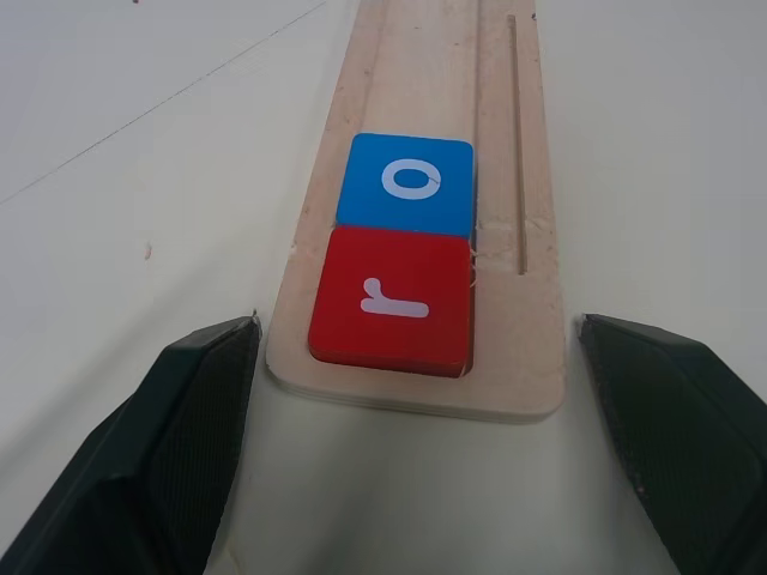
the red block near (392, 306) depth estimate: 9.1 cm.
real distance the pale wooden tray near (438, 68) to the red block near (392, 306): 8.9 cm.
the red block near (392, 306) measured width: 3.0 cm.
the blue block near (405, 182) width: 2.9 cm.
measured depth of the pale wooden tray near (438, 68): 14.3 cm.
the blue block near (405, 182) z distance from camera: 10.8 cm.
